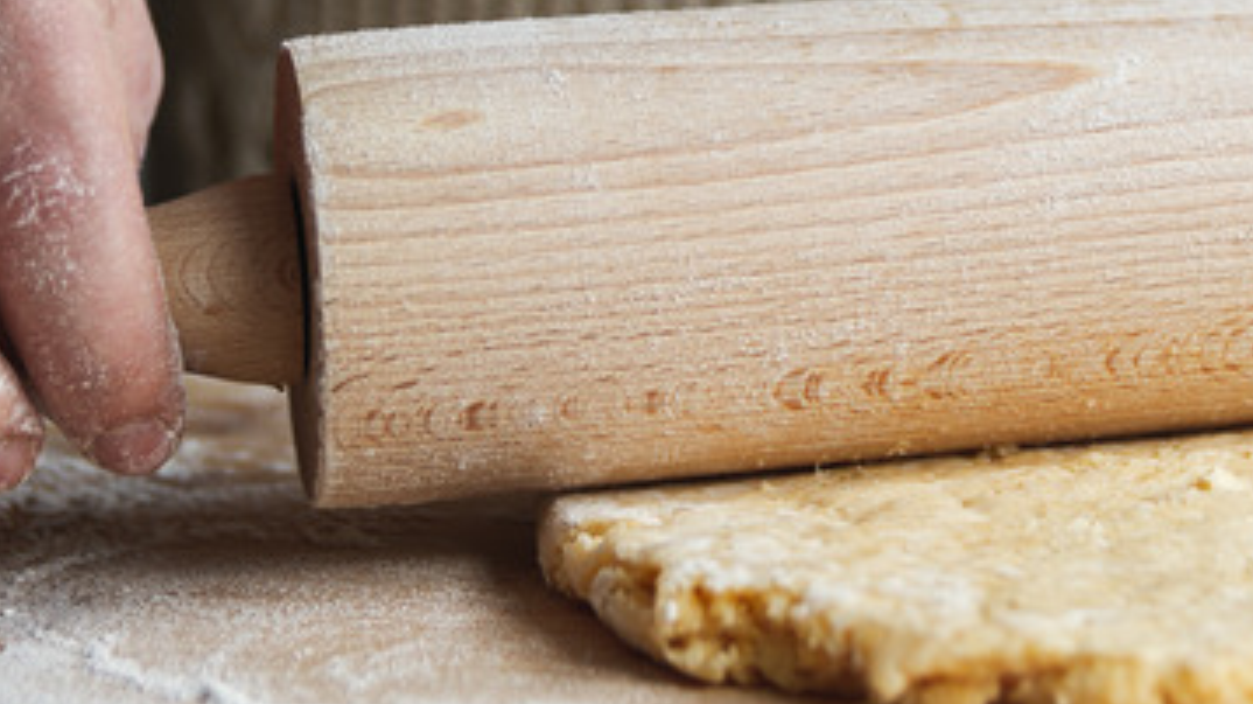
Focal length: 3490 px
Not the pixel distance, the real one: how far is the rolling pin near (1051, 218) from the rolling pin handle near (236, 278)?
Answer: 0.129 metres
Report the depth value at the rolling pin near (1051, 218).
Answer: 0.560 metres
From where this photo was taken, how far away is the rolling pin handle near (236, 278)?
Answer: 0.545 metres
